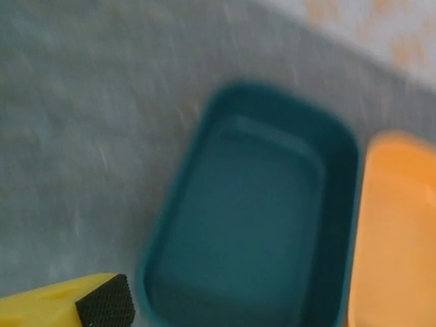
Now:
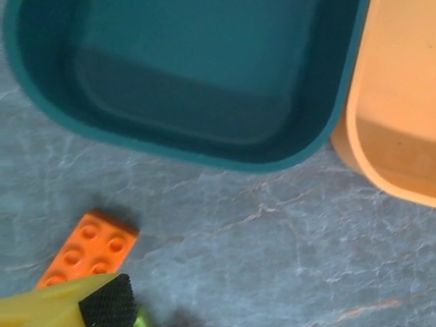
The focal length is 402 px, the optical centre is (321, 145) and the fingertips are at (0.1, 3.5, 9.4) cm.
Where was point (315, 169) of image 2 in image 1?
out of view
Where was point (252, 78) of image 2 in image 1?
[271, 296]
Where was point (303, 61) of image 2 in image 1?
[308, 284]
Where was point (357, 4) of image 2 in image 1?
[347, 242]
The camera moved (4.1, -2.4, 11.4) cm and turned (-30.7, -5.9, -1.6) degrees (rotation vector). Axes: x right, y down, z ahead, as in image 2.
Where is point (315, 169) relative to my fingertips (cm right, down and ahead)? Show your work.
Same point in image 1: out of view, so can't triangulate
Depth ~ 29.1 cm
Right of the camera = (x - centre x) * depth / focal length = (315 - 321) * 29.1 / 402 = -0.4 cm
Down from the camera = (y - centre y) * depth / focal length = (169 - 145) * 29.1 / 402 = 1.7 cm
Offset = (right, down, depth) - fingertips = (-0.4, 1.7, 29.1) - (0.1, 3.5, 9.4) = (-0.5, -1.8, 19.7) cm
Between the fingers? no
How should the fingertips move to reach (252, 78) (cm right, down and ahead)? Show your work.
Same point in image 1: (271, 296)
Lens distortion: small
Corrected for the turn = (271, 296) rotated by (30.7, 5.9, 1.6) degrees = (314, 72)
Shift in x = 314 - 252 = 62 px
Pixels from centre = 314 - 321 = -7 px
Depth = (focal length * move right - pixels from centre * move ahead) / shift = (402 * 4.1 - (-7) * 11.4) / 62 = (1648.2 - (-79.8)) / 62 = 1728 / 62 = 27.9 cm
Right of the camera = (x - centre x) * depth / focal length = (252 - 321) * 27.9 / 402 = -4.8 cm
Down from the camera = (y - centre y) * depth / focal length = (78 - 145) * 27.9 / 402 = -4.6 cm
Offset = (right, down, depth) - fingertips = (-4.8, -4.6, 27.9) - (0.1, 3.5, 9.4) = (-4.9, -8.1, 18.5) cm
Between the fingers? no
